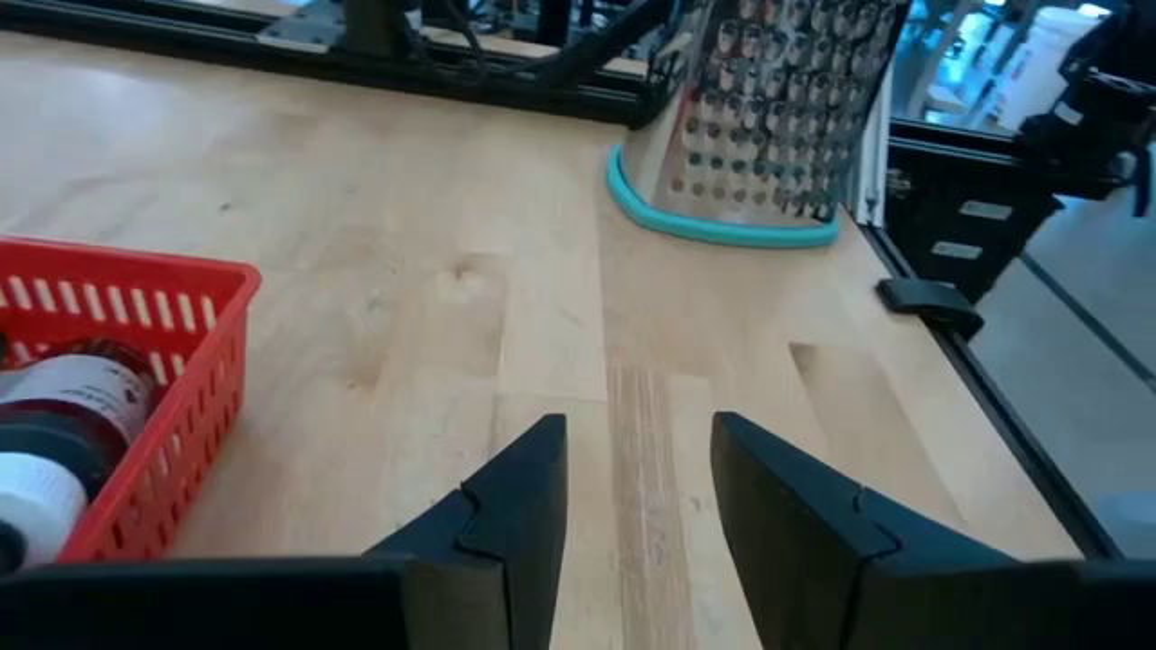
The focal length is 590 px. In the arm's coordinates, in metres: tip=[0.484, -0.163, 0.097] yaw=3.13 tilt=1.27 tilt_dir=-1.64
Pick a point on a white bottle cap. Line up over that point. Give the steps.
White bottle cap: pixel (42, 490)
Going straight down, the gripper lands: below the image
Error right in the image: about -0.113 m
Error up in the image: about -0.003 m
Image right, in the arm's axes = (cos(yaw), sin(yaw)) = (cos(3.13), sin(3.13)) = (-1.000, 0.012)
Image up, in the arm's axes = (-sin(yaw), cos(yaw)) = (-0.012, -1.000)
Move = error right * image right + error up * image up = -0.113 * (-1.000, 0.012) + (-0.003) * (-0.012, -1.000) = (0.113, 0.002) m
Target = tip + move = (0.484, -0.163) + (0.113, 0.002) = (0.597, -0.161) m
Distance to move = sqrt(0.113^2 + 0.002^2) = 0.113 m
Lined up before the move (within 0.02 m)? 0.113 >= 0.02, so no
